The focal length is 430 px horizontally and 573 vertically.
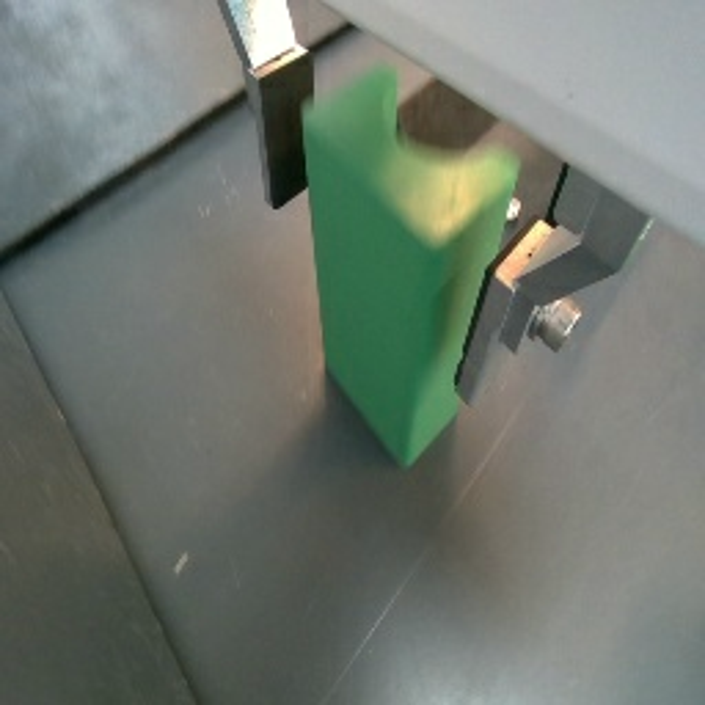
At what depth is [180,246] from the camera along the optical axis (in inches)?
10.01

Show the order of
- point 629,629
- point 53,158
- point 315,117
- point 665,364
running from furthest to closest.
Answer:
point 53,158 > point 665,364 > point 629,629 > point 315,117

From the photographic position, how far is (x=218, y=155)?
293 millimetres

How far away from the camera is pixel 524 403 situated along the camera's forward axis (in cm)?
20.2

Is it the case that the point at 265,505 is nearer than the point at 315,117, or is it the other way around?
the point at 315,117

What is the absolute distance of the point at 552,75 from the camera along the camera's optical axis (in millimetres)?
63

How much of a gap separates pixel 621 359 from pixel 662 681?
4.23 inches

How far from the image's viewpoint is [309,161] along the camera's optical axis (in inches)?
5.67

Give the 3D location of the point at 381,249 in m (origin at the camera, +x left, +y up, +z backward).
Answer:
(-0.011, 0.024, -0.129)

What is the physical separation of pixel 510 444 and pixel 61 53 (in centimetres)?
30.3

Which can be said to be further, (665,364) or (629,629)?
(665,364)

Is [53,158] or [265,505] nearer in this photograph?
[265,505]

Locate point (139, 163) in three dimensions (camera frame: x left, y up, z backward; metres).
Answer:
(0.134, 0.094, -0.280)

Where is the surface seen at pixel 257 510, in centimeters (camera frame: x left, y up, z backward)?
(3.7, -4.9, -18.2)

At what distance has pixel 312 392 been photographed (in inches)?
8.17

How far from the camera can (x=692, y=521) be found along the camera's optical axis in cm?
17.6

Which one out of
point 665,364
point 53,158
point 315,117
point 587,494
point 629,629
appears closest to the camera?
point 315,117

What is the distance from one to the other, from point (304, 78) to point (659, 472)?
18.9cm

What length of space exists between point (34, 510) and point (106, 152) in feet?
0.596

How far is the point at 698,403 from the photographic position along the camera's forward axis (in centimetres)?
20.0

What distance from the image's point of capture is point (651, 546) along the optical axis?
0.564ft

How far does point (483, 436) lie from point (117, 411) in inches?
6.78

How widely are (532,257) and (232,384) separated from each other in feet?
0.482
